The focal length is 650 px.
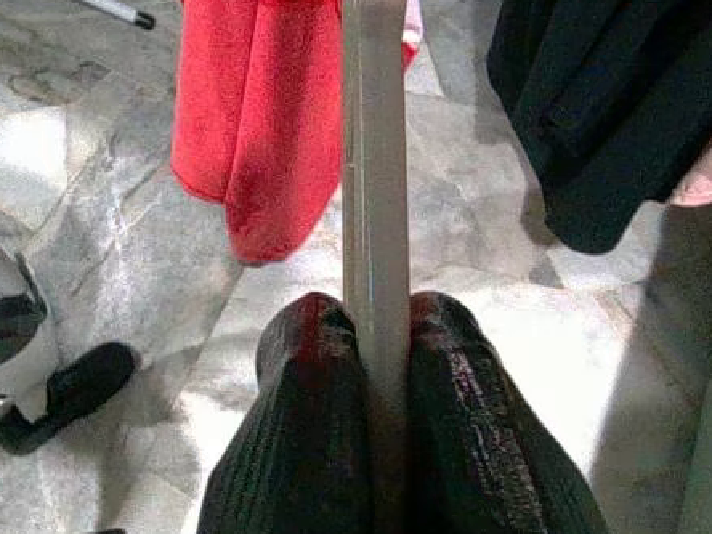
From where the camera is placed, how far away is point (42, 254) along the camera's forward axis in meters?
0.90

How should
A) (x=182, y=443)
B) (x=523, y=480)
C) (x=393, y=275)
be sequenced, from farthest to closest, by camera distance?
1. (x=182, y=443)
2. (x=393, y=275)
3. (x=523, y=480)

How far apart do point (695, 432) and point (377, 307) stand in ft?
3.10

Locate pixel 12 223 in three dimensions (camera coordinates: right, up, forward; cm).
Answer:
(-49.9, 6.2, 91.1)

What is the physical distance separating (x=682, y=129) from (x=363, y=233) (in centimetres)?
66.2

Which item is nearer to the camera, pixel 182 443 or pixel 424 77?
pixel 182 443

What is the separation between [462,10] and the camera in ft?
3.72

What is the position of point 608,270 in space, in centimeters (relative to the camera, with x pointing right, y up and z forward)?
(37.7, -0.6, 99.0)

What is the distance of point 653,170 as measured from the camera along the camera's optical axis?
70.1 cm

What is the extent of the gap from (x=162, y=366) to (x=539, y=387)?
510 millimetres

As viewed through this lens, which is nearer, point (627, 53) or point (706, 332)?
point (627, 53)

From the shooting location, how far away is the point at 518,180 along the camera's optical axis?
1.02 metres

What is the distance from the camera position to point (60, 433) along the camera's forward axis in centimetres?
79.2

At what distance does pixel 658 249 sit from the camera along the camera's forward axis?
101.5cm

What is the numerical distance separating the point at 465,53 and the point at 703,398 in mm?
637

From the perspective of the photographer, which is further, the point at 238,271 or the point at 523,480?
the point at 238,271

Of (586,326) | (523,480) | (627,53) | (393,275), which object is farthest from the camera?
(586,326)

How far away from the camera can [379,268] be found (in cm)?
8.2

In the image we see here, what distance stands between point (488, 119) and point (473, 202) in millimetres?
154

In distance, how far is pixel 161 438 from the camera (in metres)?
0.80

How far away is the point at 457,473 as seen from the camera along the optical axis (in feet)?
0.20

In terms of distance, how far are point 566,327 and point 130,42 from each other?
32.60 inches

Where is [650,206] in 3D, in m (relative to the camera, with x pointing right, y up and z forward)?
(0.466, 0.096, 1.053)
